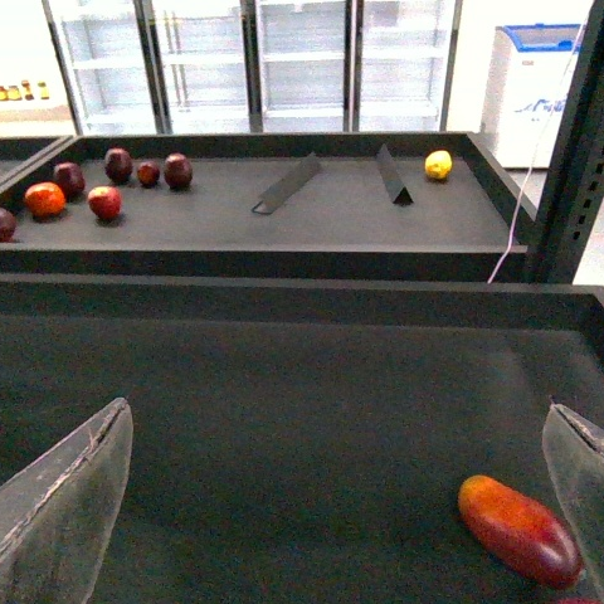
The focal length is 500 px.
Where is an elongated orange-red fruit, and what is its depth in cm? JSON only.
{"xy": [519, 530], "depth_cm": 46.3}
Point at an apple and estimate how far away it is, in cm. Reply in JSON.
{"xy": [105, 203], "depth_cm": 112.1}
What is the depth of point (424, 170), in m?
1.374
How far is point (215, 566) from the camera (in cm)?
48.7
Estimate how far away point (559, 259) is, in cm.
76.2
